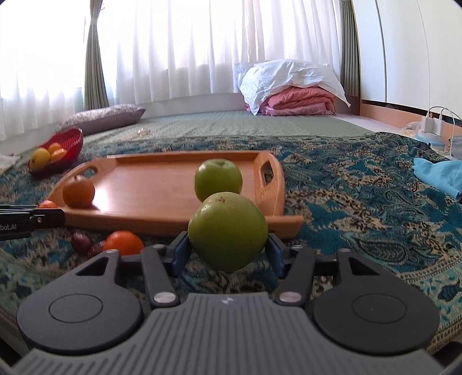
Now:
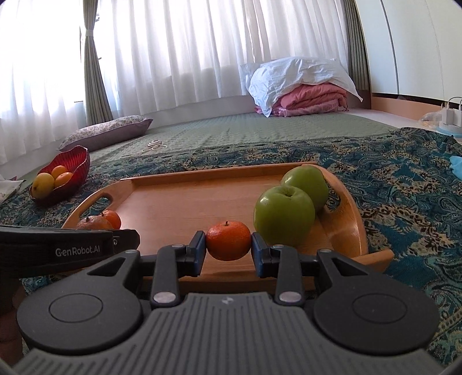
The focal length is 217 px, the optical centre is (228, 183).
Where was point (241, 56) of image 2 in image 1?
[236, 55]
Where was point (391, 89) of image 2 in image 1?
[380, 97]
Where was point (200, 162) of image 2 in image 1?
[178, 148]
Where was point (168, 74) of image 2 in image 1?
[165, 68]
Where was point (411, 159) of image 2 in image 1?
[373, 158]
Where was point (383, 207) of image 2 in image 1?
[321, 190]
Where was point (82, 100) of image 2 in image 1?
[81, 87]
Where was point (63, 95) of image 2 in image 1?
[62, 80]
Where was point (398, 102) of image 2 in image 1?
[386, 110]
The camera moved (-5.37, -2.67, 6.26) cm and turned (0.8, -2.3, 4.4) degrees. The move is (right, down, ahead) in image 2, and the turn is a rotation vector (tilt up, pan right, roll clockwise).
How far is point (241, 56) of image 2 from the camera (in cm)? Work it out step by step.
Same point in image 1: (236, 55)
Lens distortion: too large to triangulate
Estimated depth: about 144.4 cm
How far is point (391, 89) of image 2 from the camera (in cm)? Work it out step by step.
Same point in image 1: (380, 97)
Lens distortion: too large to triangulate
Estimated depth: about 100.9 cm
